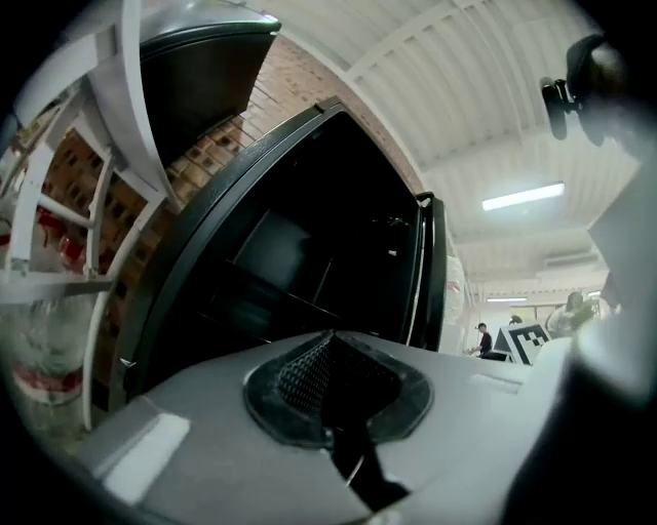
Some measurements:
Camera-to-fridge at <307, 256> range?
Approx. 50.9 centimetres

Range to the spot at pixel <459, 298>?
Approx. 78.4 centimetres

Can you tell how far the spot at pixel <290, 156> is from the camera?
Approx. 18.3 centimetres

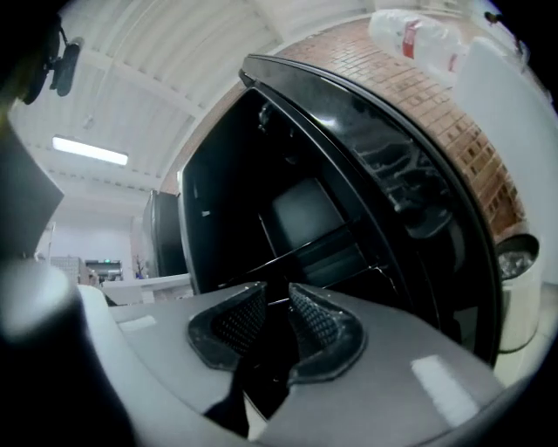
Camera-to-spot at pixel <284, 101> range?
Approx. 16.7 centimetres

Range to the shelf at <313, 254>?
Approx. 43.1 centimetres

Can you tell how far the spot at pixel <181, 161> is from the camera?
Approx. 135.2 centimetres

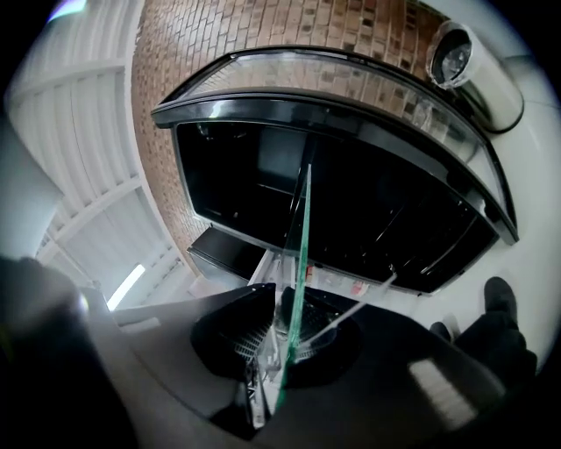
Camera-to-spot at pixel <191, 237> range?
Approx. 153.4 centimetres

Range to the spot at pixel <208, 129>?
Approx. 28.1 centimetres

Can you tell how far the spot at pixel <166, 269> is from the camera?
Approx. 212.7 centimetres

